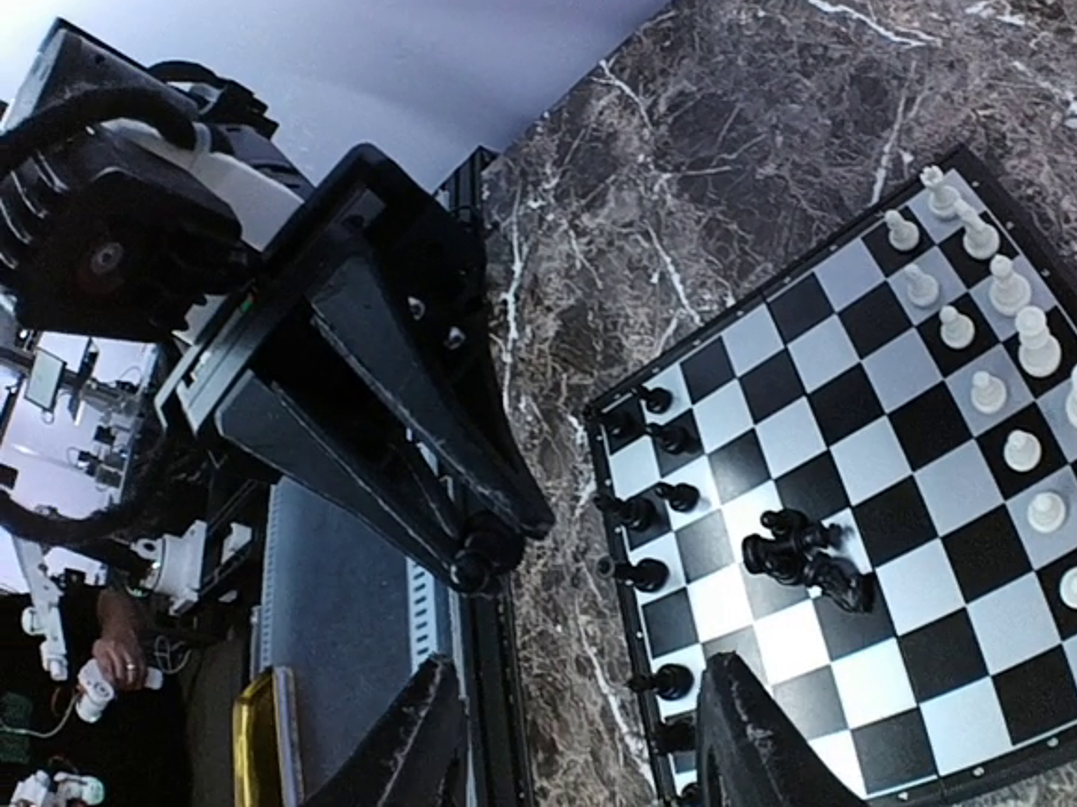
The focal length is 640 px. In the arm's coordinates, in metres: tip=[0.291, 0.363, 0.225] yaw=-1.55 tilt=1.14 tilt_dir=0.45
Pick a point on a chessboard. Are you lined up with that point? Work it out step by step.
Chessboard: pixel (1020, 640)
Going straight down, the gripper lands at: (903, 665)
Error right in the image ≈ 0.051 m
Error up in the image ≈ 0.000 m
Image right, in the arm's axes = (cos(yaw), sin(yaw)) = (cos(-1.55), sin(-1.55)) = (0.021, -1.000)
Image up, in the arm's axes = (-sin(yaw), cos(yaw)) = (1.000, 0.021)
Move = error right × image right + error up × image up = 0.051 × (0.021, -1.000) + 0.000 × (1.000, 0.021) = (0.001, -0.051) m
Goal = tip + move = (0.291, 0.363) + (0.001, -0.051) = (0.292, 0.312) m
Length of the move = √(0.001² + (-0.051)²) = 0.051 m
Lined up (within 0.02 m)? 0.051 ≥ 0.02, so no
